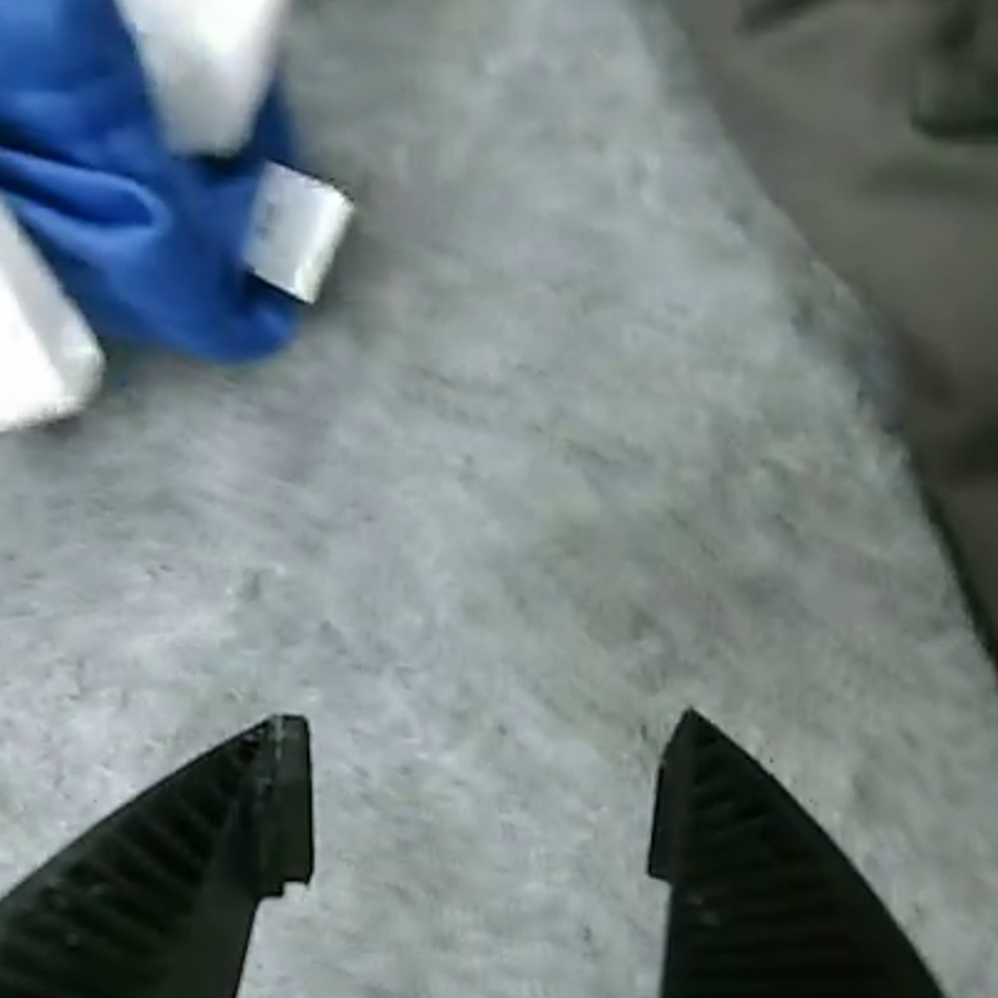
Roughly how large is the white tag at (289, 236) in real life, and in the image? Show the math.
True size ≈ 1.4 cm
Opposite edges: (270, 281), (314, 178)
Size in the image = √((314 - 270)² + (281 - 178)²) = 112 px
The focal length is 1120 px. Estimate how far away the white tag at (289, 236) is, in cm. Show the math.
Distance from the camera = focal length × true size / size in the image = 1120 × 1.4 / 112 = 14.0 cm
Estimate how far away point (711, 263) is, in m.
0.170
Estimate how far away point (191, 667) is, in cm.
18.5
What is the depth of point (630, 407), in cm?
17.5
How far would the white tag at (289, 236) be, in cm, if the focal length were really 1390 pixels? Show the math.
Distance from the camera = focal length × true size / size in the image = 1390 × 1.4 / 112 = 17.4 cm
